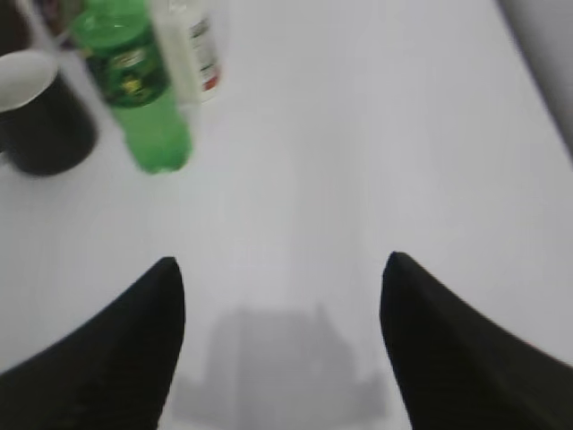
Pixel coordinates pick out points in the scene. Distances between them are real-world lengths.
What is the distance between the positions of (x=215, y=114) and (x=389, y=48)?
205 millimetres

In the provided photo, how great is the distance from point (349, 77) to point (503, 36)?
0.579 ft

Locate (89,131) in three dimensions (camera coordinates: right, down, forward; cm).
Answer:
(-18.9, -6.4, 42.2)

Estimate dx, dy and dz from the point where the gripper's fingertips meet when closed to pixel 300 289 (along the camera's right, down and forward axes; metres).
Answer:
(0.010, 0.046, 0.224)

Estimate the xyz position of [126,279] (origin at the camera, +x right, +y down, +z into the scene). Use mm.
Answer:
(-132, 65, 360)

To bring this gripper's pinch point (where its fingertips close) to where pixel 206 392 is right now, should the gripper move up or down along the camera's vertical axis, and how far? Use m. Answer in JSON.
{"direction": "down", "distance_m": 0.110}

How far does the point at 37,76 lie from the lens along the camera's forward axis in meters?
0.37

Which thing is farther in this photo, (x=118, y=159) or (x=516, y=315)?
(x=118, y=159)

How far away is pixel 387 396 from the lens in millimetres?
300

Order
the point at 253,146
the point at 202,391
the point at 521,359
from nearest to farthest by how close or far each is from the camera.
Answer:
the point at 521,359 < the point at 202,391 < the point at 253,146

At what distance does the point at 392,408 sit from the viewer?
296mm

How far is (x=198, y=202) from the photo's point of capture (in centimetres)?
39.5

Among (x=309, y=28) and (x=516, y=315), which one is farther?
(x=309, y=28)

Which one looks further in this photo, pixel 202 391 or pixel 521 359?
pixel 202 391

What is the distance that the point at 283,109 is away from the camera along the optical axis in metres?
0.45

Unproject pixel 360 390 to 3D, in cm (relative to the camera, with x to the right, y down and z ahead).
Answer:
(4.9, 13.1, 30.4)

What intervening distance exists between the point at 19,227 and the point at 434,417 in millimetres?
410

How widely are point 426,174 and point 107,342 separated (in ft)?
1.17

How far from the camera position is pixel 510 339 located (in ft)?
0.26

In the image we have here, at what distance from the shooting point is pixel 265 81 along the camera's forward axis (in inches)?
18.62

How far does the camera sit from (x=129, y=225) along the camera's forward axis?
388mm

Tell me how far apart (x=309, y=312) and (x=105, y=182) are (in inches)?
8.99

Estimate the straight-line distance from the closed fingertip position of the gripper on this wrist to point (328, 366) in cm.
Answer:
21.5

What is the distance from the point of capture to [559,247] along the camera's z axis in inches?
13.76

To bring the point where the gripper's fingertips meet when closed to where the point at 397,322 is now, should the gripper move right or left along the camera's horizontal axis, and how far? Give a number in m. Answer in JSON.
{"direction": "right", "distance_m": 0.028}

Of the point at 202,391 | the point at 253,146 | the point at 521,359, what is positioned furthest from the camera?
the point at 253,146

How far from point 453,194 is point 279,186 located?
15.2 cm
